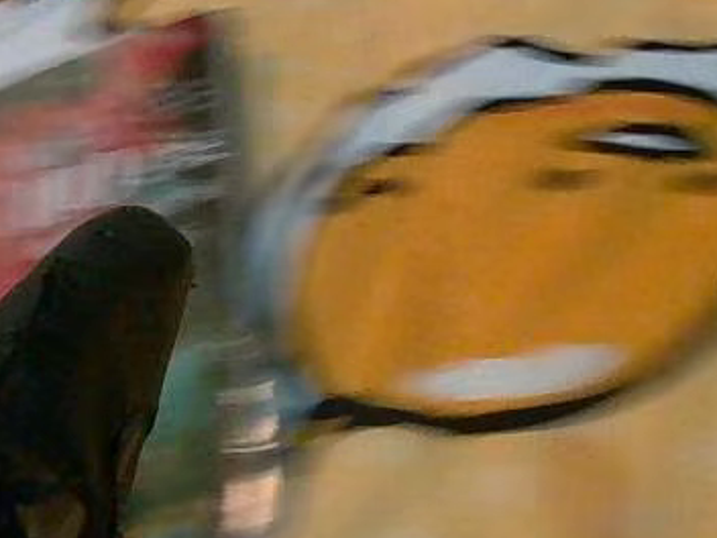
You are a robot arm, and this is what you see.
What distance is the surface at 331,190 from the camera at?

26.3 cm

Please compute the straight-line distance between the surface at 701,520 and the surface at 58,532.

14.6 cm

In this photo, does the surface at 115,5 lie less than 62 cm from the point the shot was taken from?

yes

